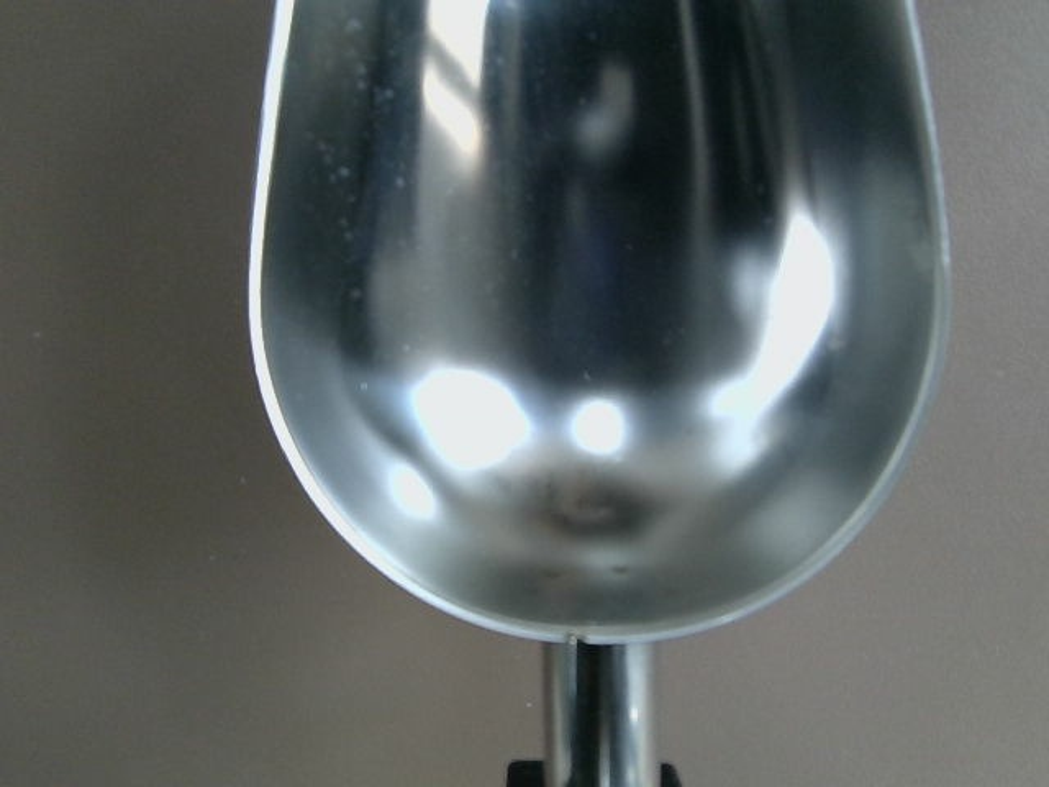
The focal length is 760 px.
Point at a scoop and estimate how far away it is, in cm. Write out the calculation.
Position in the image: (599, 263)
Endpoints: (263, 393), (930, 393)
Size in the image = 930 - 263 = 667 px
True size ~ 11.9 cm
Distance = focal length * true size / size in the image = 760 * 11.9 / 667 = 13.6 cm
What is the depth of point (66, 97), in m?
0.174
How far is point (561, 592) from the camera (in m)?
0.121
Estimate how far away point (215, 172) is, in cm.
17.7
